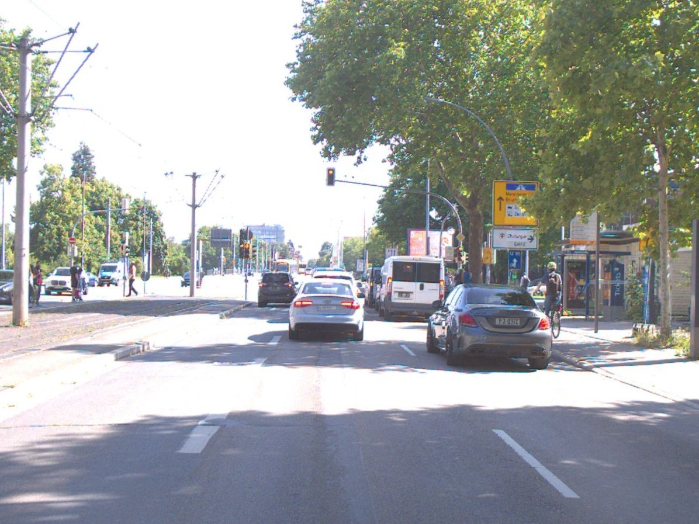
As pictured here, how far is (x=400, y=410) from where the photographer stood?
428 inches

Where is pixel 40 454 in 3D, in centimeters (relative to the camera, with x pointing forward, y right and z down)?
(812, -266, 157)

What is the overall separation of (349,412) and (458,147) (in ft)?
95.3

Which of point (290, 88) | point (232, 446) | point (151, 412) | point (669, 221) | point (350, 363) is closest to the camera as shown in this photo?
point (232, 446)

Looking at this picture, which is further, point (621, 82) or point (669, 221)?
point (669, 221)

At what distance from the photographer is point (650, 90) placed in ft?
60.7

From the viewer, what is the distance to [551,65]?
76.3 ft

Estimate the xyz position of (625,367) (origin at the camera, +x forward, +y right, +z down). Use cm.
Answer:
(1676, 490, 179)

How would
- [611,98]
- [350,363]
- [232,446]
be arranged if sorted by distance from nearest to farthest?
[232,446]
[350,363]
[611,98]

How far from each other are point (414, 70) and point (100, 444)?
34221 mm

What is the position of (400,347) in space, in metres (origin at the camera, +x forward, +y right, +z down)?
(20.80, 1.11, 1.79)

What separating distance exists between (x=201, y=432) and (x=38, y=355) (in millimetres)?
8087

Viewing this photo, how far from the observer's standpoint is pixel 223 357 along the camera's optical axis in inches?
691

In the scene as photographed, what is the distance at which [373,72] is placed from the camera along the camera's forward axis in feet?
127

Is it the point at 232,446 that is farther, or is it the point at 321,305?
the point at 321,305

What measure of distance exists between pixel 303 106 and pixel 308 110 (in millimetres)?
484

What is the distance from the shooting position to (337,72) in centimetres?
3861

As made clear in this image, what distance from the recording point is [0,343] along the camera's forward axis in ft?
64.8

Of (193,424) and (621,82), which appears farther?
(621,82)

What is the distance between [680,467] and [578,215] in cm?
1838

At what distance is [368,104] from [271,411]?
96.2ft

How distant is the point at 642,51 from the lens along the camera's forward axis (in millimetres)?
18981

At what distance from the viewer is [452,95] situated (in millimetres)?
43015
